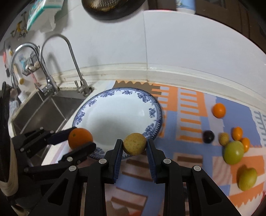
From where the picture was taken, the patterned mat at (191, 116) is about 22.0 centimeters away.
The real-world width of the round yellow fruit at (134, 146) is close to 2.6 centimeters.
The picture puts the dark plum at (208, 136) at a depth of 15.8 centimeters.
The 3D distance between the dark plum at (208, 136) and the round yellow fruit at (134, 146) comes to 15.3 centimeters.
